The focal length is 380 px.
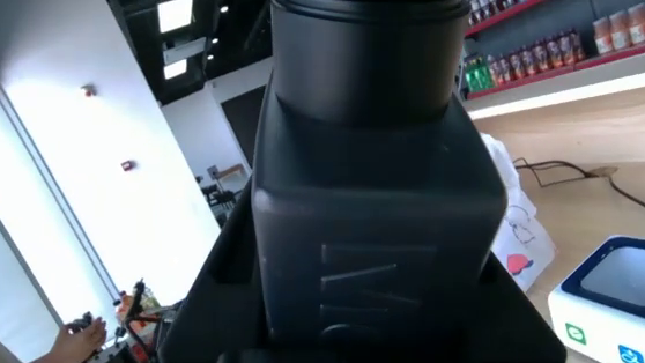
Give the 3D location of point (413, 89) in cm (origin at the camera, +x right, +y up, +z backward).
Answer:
(1.5, 1.5, -6.1)

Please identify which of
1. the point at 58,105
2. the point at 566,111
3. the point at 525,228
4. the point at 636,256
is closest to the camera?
the point at 636,256

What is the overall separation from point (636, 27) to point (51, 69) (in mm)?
3441

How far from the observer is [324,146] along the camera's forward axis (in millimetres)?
60

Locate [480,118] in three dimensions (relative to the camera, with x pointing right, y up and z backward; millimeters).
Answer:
(374, 148, -899)

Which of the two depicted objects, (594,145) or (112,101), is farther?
(112,101)

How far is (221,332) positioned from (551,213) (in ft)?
2.216

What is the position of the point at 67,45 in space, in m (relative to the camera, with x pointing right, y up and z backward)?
(-1.837, 0.981, -2.676)

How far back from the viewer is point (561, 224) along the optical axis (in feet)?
1.888

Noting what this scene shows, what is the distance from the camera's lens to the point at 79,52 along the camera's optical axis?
2701 mm

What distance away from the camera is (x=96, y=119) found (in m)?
2.750

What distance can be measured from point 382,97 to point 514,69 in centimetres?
233.6

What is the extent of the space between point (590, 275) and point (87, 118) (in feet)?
10.282

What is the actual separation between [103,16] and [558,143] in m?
3.101

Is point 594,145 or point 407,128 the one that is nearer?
point 407,128

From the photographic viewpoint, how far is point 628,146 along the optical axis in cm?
64.9

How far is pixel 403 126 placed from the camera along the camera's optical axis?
6.4cm

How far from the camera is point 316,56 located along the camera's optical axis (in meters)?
0.059

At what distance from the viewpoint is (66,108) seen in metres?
2.681

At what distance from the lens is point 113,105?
109.68 inches

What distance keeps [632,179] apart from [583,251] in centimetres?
19.3

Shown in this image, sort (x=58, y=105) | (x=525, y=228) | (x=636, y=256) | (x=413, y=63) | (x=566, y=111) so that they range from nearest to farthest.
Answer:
(x=413, y=63) < (x=636, y=256) < (x=525, y=228) < (x=566, y=111) < (x=58, y=105)
